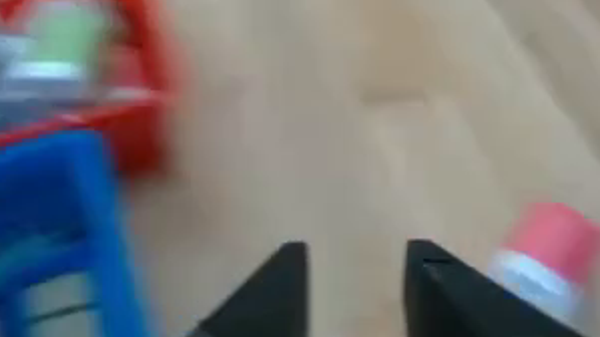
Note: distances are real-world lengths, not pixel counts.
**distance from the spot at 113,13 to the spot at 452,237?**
About 182 mm, straight-line.

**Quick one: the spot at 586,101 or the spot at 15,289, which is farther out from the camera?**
The spot at 586,101 lies farther out.

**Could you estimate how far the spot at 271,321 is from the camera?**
I'd estimate 74 mm.

